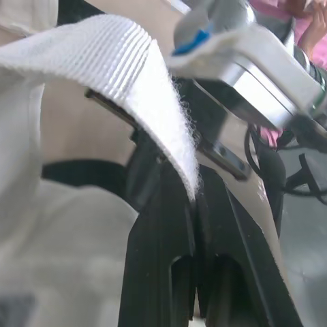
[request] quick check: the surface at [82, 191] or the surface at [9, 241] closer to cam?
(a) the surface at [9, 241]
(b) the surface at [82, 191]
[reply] a
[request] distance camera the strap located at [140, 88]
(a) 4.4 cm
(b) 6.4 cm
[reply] b
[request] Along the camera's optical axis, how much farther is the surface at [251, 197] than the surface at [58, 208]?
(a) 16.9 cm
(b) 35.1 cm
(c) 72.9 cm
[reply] a
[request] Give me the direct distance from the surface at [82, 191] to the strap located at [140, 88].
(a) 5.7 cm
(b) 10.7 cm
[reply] b
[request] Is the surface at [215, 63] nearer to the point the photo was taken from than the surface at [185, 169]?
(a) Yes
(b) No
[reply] b
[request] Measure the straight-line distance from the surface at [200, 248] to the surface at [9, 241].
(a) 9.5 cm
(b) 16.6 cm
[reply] a
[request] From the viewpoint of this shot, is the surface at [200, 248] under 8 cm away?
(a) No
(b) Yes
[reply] b
